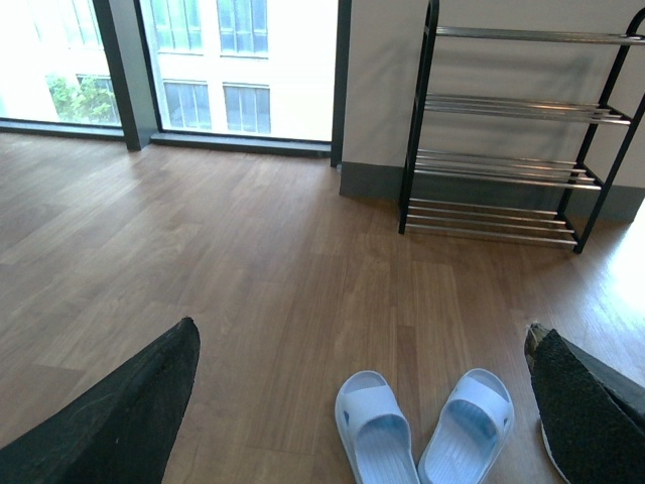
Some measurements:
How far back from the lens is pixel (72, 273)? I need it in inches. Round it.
38
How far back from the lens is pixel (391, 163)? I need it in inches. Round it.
51
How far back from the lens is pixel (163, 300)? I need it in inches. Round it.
35
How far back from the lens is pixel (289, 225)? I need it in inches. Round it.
46
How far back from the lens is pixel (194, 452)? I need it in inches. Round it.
24
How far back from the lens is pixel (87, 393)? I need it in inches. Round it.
3
